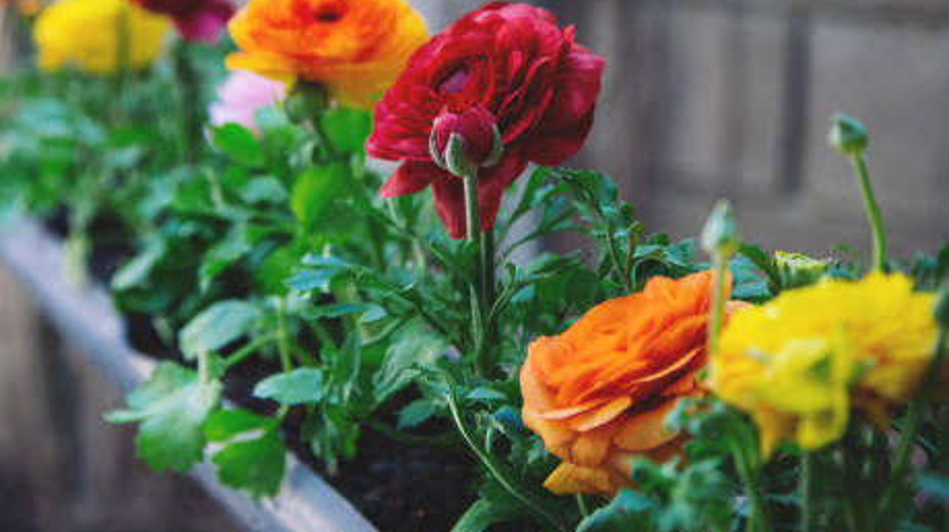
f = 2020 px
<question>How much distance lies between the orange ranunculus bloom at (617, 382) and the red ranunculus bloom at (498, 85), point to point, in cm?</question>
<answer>Just about 12.2 cm.</answer>
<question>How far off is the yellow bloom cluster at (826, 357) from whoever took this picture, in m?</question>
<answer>Depth: 0.576 m.</answer>
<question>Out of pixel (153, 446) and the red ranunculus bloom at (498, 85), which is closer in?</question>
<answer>The red ranunculus bloom at (498, 85) is closest.</answer>
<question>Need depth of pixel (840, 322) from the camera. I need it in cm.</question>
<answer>Looks like 58.3 cm.</answer>
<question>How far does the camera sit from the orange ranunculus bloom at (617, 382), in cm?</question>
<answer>That's 65.8 cm.</answer>
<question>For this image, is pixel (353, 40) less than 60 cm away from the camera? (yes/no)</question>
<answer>No</answer>
